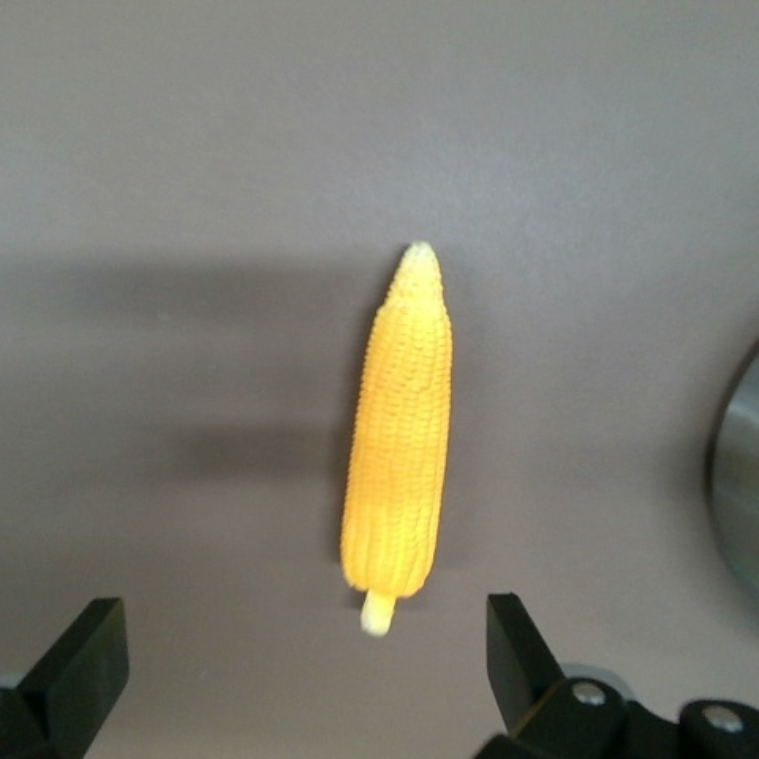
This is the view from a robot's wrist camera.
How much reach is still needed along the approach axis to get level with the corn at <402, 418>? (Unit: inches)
4.6
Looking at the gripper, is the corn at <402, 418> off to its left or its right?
right
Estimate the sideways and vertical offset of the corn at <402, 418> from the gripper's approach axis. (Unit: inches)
1.4 right, 1.2 up
